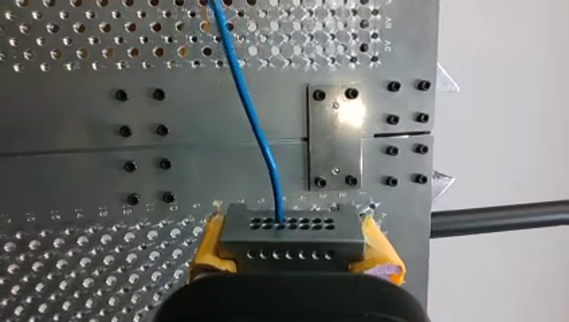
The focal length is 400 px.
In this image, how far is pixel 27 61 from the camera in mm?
326

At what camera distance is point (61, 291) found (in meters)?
0.37

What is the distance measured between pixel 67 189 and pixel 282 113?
0.649ft

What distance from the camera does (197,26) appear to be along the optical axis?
1.120ft

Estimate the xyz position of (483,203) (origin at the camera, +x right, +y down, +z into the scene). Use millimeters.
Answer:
(223, 35, 459)

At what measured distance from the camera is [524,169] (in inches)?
17.68

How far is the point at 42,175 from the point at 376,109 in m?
0.30

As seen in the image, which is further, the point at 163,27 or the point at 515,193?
the point at 515,193

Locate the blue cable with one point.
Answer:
[251, 114]

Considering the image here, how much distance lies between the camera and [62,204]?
352 mm

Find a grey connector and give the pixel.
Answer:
(290, 235)

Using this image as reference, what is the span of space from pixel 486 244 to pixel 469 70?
0.20 meters

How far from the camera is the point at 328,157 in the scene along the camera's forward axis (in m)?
0.38

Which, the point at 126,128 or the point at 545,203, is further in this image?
the point at 545,203

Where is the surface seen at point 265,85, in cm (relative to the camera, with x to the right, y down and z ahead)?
(-1.9, -7.8, 35.9)

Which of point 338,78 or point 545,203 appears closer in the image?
point 338,78

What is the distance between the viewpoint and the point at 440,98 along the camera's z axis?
0.42 meters

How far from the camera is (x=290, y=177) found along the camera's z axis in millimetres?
379

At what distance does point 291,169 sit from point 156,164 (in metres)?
0.12
